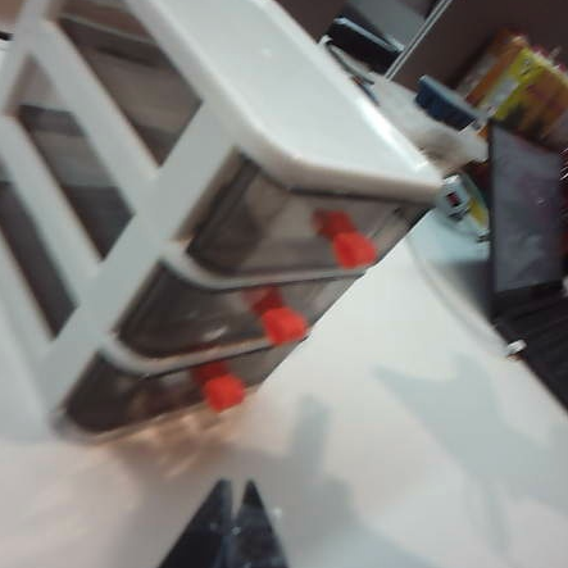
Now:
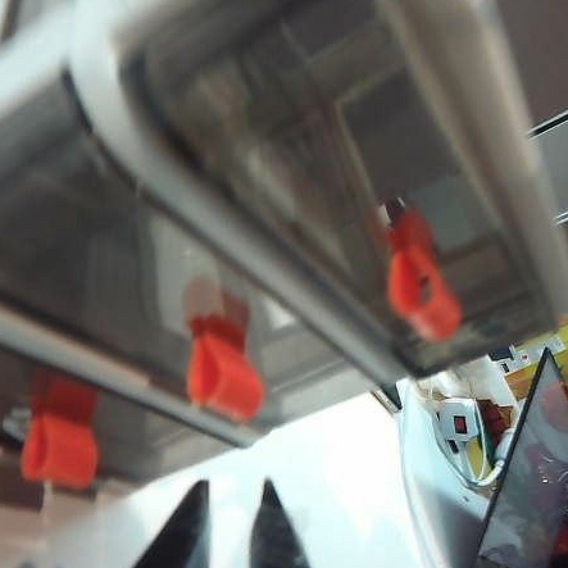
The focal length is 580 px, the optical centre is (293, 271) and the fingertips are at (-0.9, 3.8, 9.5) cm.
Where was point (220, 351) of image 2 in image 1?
[275, 311]
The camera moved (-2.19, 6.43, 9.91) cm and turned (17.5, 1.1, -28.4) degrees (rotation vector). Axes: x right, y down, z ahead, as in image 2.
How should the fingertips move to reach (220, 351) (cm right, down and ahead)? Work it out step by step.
Same point in image 1: (275, 311)
Lens distortion: small
Without the rotation = (275, 311) rotated by (-17.5, -1.1, 28.4) degrees = (199, 474)
Parallax in y = 474 - 351 = 123 px
Pixels from centre = 474 - 271 = 203 px
Depth = (focal length * move down - pixels from centre * move ahead) / parallax = (580 * 6.43 - 203 * 9.91) / 123 = (3729.4 - 2011.73) / 123 = 1717.67 / 123 = 14.0 cm
Right of the camera = (x - centre x) * depth / focal length = (220 - 293) * 14.0 / 580 = -1.8 cm
Down from the camera = (y - centre y) * depth / focal length = (351 - 271) * 14.0 / 580 = 1.9 cm
Offset = (right, down, depth) - fingertips = (-1.8, 1.9, 14.0) - (-0.9, 3.8, 9.5) = (-0.9, -1.9, 4.5) cm
Between the fingers? no
